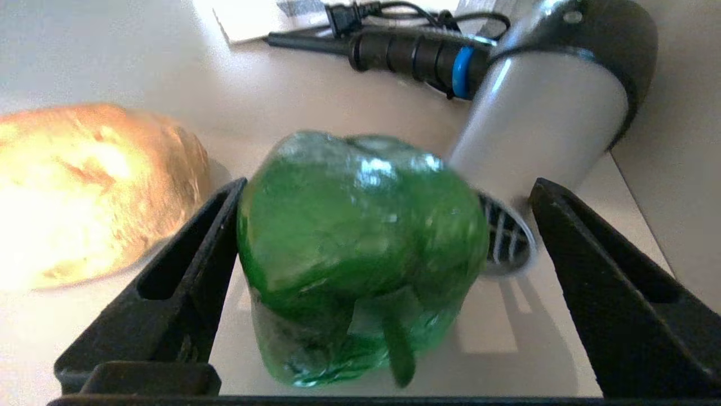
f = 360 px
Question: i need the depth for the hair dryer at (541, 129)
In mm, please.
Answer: 151 millimetres

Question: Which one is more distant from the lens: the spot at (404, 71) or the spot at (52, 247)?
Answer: The spot at (404, 71)

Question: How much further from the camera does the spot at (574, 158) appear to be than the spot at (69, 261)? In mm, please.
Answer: 28 millimetres

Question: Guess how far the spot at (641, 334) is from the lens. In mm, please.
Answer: 76 millimetres

